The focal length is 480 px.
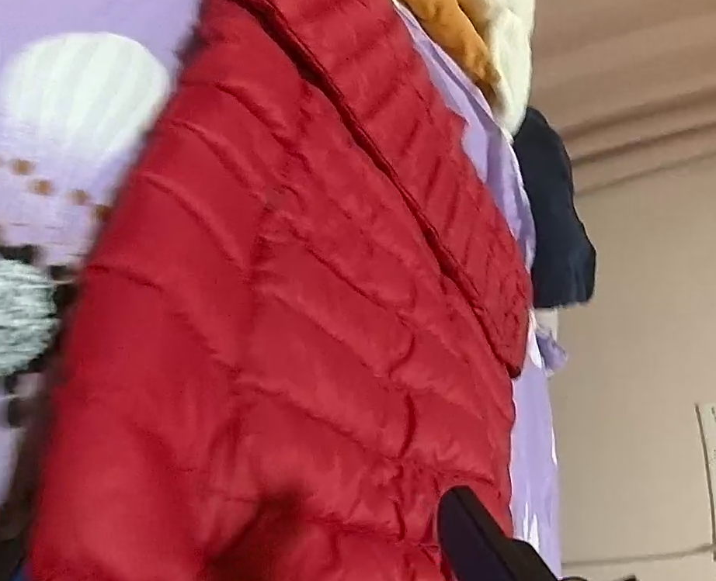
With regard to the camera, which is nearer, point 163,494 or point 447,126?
point 163,494

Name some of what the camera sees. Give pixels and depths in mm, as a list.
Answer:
- navy garment (556, 220): 750 mm
- orange garment (430, 4): 496 mm
- red quilted puffer jacket (307, 337): 174 mm

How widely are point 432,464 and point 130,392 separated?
0.514 ft

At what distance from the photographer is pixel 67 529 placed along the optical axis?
74 mm

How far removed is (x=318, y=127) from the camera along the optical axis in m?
0.23

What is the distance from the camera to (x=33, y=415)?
0.298 ft

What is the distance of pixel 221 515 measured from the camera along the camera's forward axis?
115 millimetres

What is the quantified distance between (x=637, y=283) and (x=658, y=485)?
0.65 m

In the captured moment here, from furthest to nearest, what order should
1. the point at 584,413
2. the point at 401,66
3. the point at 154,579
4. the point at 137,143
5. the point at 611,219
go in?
the point at 611,219, the point at 584,413, the point at 401,66, the point at 137,143, the point at 154,579

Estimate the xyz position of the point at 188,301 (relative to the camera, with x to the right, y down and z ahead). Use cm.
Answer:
(-4.7, 0.2, 12.7)

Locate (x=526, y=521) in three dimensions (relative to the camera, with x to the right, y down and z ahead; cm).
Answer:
(21.3, 26.3, 49.7)

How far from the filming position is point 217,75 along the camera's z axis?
0.17 m

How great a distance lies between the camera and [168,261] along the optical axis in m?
0.13

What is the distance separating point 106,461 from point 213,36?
184 millimetres

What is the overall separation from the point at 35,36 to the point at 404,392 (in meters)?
0.22

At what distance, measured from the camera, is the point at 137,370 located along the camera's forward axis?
10.4 cm

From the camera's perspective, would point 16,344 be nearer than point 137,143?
Yes

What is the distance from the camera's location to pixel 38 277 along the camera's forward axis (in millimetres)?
104
